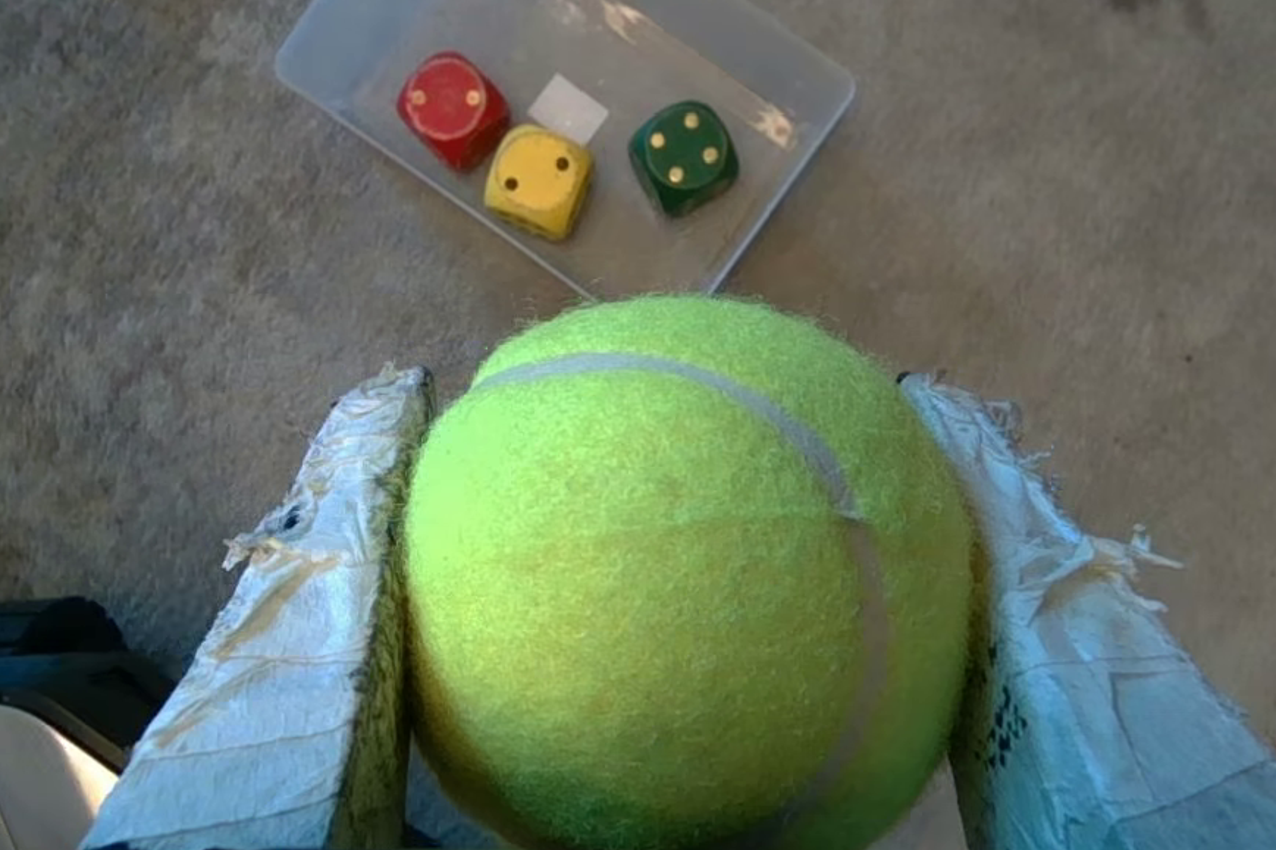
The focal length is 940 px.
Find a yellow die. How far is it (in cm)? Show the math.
Location: (539, 166)
Edges: (520, 226), (557, 133)
Apparent size = √((557 - 520)² + (226 - 133)²) = 100 px
Actual size ≈ 5.5 cm
Distance from the camera = focal length · actual size / apparent size = 940 · 5.5 / 100 = 51.7 cm
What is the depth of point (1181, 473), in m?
0.573
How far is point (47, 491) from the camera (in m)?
0.591
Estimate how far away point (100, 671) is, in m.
0.380
